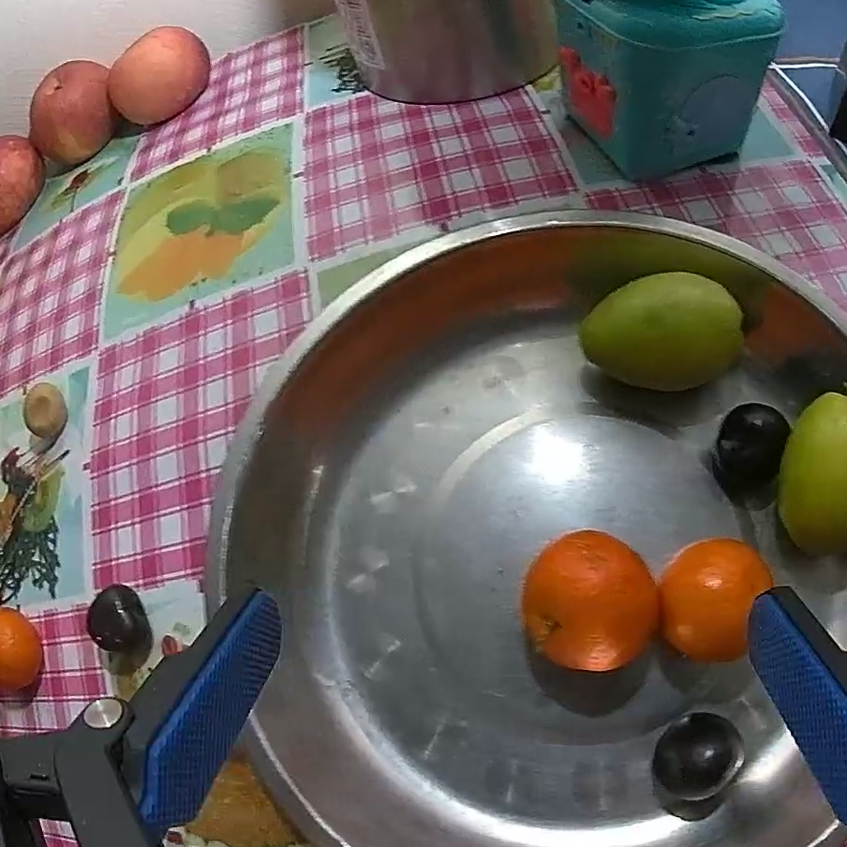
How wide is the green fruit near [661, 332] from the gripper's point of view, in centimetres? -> 5.6 centimetres.
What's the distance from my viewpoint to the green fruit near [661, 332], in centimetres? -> 17.8 centimetres.
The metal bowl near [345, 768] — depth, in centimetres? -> 15.6 centimetres.
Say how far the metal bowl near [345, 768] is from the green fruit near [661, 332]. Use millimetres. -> 174 millimetres.
